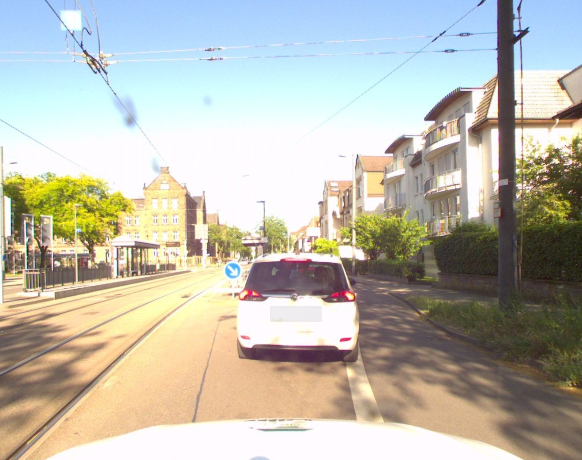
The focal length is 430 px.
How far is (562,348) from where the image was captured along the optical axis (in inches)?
225

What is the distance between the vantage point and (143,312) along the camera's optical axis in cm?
1229

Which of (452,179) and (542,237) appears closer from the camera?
(542,237)

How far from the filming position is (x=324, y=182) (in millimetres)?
70597

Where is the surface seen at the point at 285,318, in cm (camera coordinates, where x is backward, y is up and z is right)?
(-589, -122, -9)

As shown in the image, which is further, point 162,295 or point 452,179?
point 452,179

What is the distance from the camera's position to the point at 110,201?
2295 inches

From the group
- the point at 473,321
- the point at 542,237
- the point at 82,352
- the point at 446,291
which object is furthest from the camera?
the point at 446,291

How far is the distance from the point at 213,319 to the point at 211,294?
7.69 metres

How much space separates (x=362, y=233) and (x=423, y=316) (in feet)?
79.9

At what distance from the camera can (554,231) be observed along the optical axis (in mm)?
11939

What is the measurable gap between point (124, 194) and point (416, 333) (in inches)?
2119

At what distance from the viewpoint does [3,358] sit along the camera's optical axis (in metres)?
6.64

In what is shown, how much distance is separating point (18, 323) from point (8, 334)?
1.99 m

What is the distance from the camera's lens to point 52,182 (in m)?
53.9

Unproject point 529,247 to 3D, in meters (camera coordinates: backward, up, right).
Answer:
(-12.94, -0.55, 7.01)

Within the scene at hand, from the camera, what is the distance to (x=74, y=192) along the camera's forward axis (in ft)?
173

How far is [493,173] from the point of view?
24.2m

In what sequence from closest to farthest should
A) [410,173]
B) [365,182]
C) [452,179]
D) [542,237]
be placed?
[542,237] < [452,179] < [410,173] < [365,182]

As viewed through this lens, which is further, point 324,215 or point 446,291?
point 324,215

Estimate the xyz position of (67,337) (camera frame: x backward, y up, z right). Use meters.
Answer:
(-8.42, -2.18, -4.57)

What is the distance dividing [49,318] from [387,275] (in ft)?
65.2

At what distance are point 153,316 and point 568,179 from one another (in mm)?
19511
